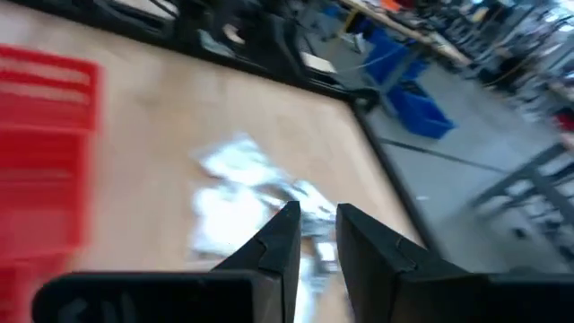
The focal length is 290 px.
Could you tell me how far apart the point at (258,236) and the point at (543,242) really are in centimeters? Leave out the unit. 323.8
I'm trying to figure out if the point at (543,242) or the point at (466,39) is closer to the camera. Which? point at (543,242)
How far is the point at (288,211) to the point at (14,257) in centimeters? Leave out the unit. 18.5
